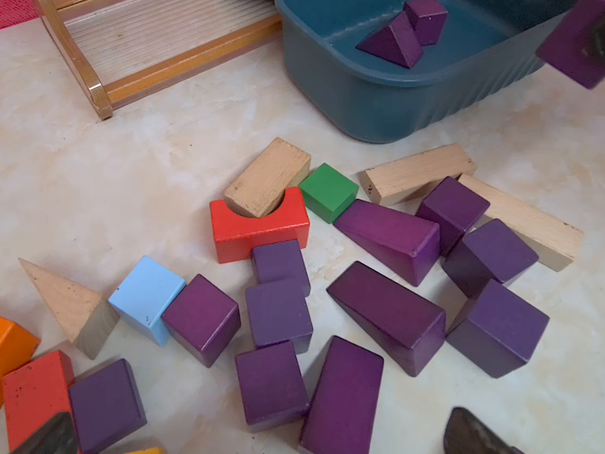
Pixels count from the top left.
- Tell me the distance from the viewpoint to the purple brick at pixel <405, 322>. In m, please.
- Estimated at 0.190 meters.
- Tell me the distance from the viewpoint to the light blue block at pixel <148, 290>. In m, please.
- Estimated at 0.193 meters.
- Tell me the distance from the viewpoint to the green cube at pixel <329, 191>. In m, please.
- Estimated at 0.244 meters.
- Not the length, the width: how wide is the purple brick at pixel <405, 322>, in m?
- About 0.032 meters.
